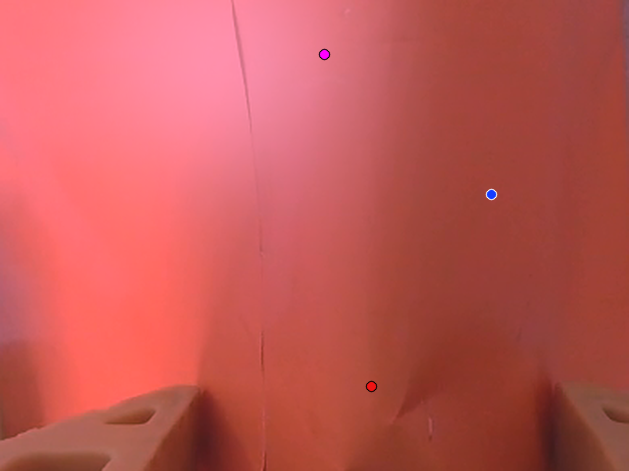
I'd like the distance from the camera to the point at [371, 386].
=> 7.1 cm
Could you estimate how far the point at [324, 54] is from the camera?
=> 6.9 cm
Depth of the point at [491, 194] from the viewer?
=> 7.3 cm
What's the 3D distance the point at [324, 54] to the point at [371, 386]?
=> 3.7 cm
